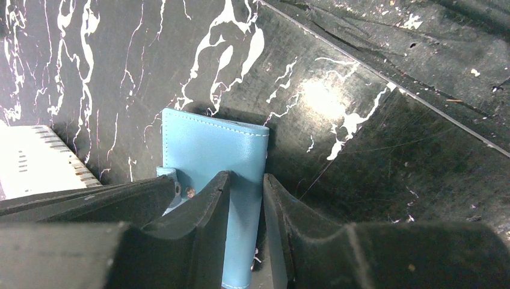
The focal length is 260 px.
### If something struck the white slotted basket located at column 41, row 168 on its left as seen in the photo, would the white slotted basket located at column 41, row 168 move toward the edge or the middle of the frame?
the middle

### Should the operator aim the camera further left or right to frame the white slotted basket located at column 41, row 168 in the middle?
left

